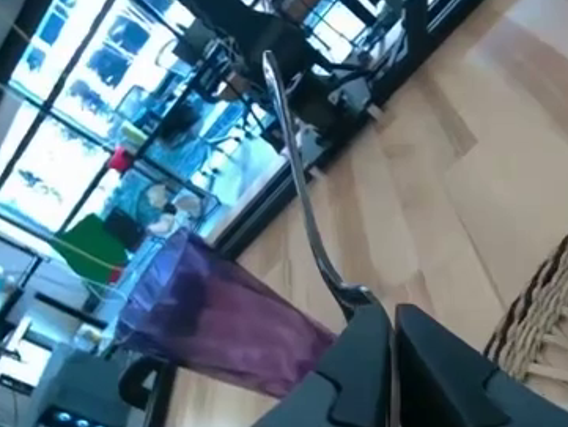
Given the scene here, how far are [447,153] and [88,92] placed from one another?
4.838 metres

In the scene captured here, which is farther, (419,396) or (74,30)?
(74,30)

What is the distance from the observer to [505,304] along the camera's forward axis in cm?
29.4

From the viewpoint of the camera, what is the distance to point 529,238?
1.010 ft

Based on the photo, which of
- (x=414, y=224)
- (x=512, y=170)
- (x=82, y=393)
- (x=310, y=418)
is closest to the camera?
(x=310, y=418)

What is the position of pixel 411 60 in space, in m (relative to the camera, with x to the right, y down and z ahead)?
(0.153, -0.182, 0.604)

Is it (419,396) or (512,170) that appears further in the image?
(512,170)

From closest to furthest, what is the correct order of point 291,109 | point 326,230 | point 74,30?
point 326,230 → point 291,109 → point 74,30

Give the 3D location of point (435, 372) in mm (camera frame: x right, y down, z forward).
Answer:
(22, 23, 70)

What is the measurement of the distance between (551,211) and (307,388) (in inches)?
11.47

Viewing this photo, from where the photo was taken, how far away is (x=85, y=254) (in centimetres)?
510.6

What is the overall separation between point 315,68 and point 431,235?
310 millimetres

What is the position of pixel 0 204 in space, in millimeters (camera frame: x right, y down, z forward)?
(-2621, -78, 5093)

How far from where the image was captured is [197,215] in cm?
503.3

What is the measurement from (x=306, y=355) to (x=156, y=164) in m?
4.802

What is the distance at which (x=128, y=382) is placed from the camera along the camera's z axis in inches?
29.10

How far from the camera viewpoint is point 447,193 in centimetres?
41.2

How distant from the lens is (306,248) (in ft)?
1.932

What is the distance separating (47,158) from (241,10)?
4864 mm

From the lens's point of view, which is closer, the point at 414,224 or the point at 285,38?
the point at 414,224

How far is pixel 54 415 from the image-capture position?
11.001ft

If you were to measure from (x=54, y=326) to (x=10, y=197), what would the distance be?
1296 millimetres

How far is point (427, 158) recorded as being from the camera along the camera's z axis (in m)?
0.473
